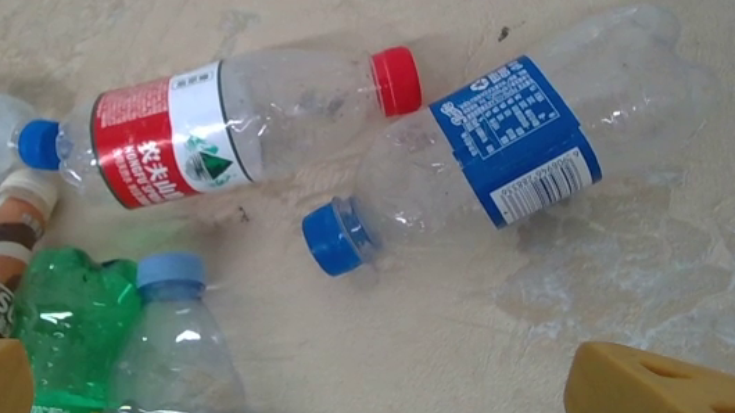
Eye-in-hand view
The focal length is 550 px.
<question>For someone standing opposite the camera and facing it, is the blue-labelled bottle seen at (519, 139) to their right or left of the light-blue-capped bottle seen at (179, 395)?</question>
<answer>left</answer>
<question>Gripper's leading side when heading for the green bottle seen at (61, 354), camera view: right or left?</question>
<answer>left</answer>
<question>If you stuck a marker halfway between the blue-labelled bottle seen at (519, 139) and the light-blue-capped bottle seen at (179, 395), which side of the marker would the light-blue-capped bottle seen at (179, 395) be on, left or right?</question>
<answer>left</answer>
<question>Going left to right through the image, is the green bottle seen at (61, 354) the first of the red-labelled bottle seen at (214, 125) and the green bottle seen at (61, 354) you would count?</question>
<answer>yes</answer>
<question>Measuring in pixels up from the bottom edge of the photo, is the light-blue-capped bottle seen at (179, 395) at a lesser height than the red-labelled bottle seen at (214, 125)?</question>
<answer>yes</answer>
